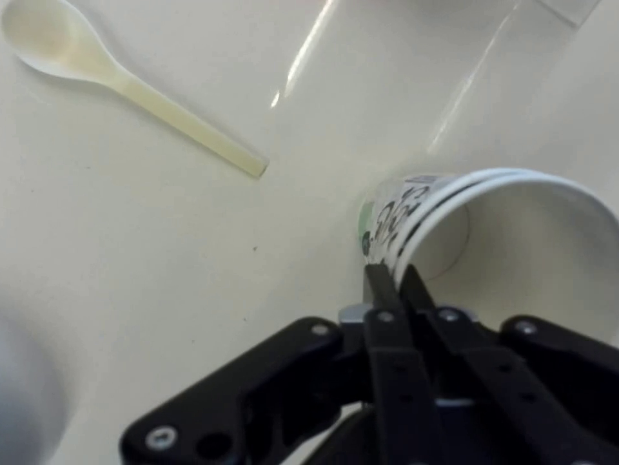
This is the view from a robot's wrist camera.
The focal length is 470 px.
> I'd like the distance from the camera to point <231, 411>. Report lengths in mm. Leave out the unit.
91
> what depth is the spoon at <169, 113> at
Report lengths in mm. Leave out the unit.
258
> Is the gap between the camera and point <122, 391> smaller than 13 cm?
No.
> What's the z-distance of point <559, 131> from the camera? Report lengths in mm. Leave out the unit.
301
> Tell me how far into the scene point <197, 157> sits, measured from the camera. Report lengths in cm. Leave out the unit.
26.9
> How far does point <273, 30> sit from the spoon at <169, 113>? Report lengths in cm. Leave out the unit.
7.3
